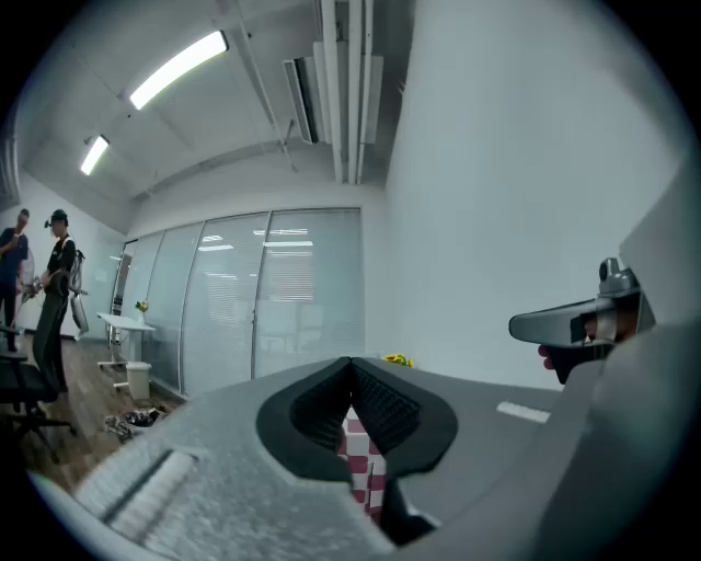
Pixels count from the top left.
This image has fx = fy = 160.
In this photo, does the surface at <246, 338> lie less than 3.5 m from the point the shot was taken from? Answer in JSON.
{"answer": true}
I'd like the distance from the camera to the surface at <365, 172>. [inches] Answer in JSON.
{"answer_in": 77.1}
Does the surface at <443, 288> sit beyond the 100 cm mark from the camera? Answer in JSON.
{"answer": false}
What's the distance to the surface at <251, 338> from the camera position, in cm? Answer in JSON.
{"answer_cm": 144.9}
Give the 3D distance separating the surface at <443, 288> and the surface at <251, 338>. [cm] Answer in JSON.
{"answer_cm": 168.0}
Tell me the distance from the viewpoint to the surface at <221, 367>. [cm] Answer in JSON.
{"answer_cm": 135.9}
